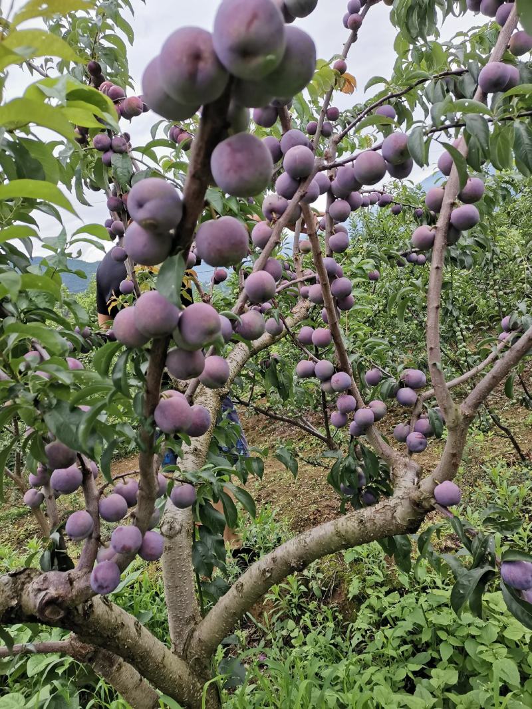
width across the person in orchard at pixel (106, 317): 0.40 metres.
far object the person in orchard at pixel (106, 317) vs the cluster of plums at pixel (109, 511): The person in orchard.
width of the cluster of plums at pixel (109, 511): 0.30 metres.
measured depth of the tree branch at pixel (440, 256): 1.28 metres.
